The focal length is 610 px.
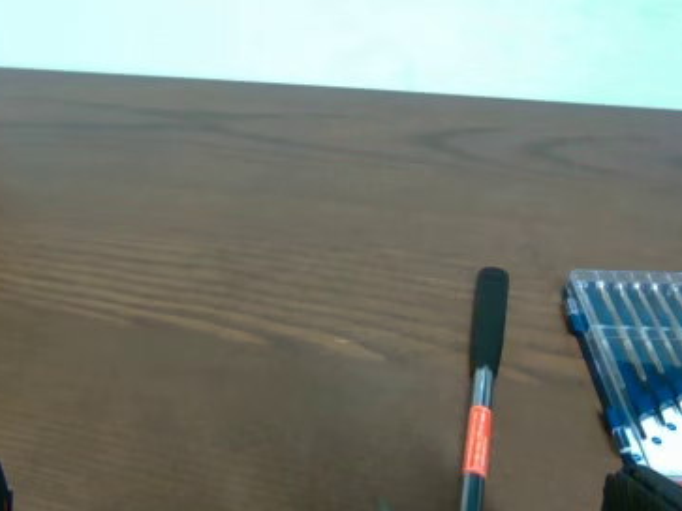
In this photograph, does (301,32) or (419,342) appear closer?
(419,342)

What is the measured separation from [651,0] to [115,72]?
20.00 inches

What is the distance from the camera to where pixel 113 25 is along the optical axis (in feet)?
2.018

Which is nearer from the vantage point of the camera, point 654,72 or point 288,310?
point 288,310

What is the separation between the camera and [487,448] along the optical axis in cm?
25.0

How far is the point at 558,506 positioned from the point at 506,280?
5.39 inches

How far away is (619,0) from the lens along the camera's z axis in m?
0.514

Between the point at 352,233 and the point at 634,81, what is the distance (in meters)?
0.320

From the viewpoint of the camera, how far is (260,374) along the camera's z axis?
0.297 meters

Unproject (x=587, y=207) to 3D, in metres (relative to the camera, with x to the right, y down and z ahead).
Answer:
(0.166, -0.032, 0.425)

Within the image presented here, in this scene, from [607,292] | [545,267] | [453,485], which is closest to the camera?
[453,485]

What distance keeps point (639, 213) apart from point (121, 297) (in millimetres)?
338

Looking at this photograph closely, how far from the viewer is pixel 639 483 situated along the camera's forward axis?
0.288ft

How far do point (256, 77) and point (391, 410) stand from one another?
0.432 meters

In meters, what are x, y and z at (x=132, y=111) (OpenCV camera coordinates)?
(-0.194, -0.133, 0.561)

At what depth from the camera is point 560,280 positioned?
35.9 cm

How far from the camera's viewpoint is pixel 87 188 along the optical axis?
1.461 feet

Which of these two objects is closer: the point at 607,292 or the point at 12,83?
the point at 607,292

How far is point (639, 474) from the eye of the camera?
8.9 cm

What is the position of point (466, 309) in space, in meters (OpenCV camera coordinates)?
(0.068, 0.030, 0.338)

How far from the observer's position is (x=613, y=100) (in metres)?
0.560

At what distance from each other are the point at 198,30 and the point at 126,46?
0.276 feet

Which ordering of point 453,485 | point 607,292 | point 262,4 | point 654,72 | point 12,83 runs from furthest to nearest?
point 12,83 > point 262,4 > point 654,72 > point 607,292 > point 453,485
